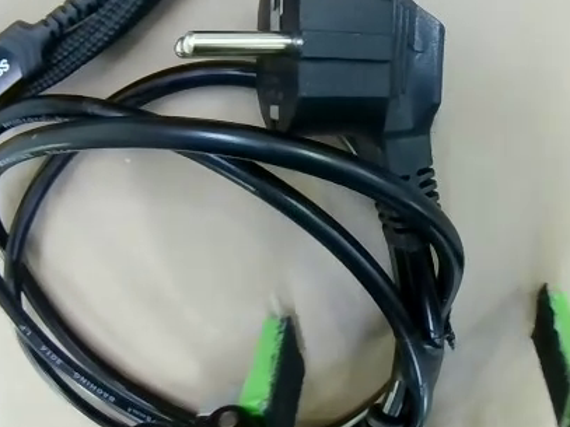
estimated 3D distance, the spot at pixel (178, 405) to the spot at pixel (181, 228): 78 millimeters
far object the spot at pixel (181, 228) vs the spot at pixel (178, 405): the spot at pixel (178, 405)
nearest pick (the spot at pixel (378, 55), the spot at pixel (455, 361)): the spot at pixel (378, 55)
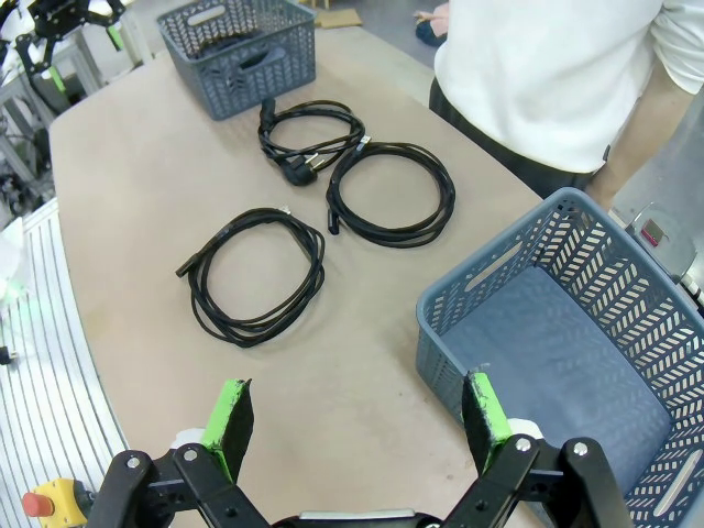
estimated 3D distance, the spot at pixel (421, 398) to the spot at pixel (186, 270): 302 millimeters
far object the spot at pixel (111, 119) vs the spot at pixel (612, 365): the spot at pixel (111, 119)
nearest pick (the spot at pixel (602, 218), the spot at pixel (556, 59)): the spot at pixel (602, 218)
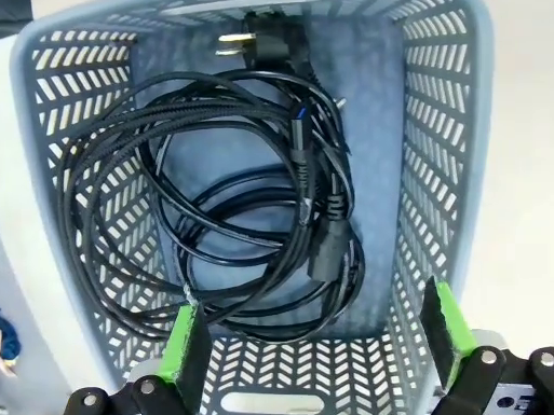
estimated 3D distance, the spot at pixel (38, 296) to the spot at pixel (408, 245): 1945 millimeters
far object the spot at pixel (118, 402) vs the spot at pixel (408, 245): the spot at pixel (408, 245)
nearest pick (the spot at pixel (38, 296), the spot at pixel (497, 85)): the spot at pixel (497, 85)
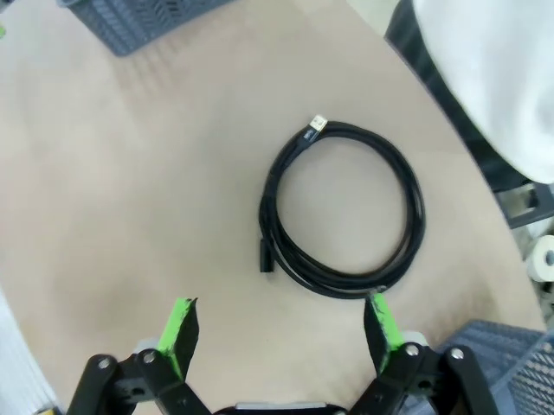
estimated 3D distance, the spot at pixel (393, 349) to the spot at pixel (376, 271): 203 millimeters
far object the spot at pixel (376, 271) vs the spot at pixel (393, 349): the spot at pixel (376, 271)
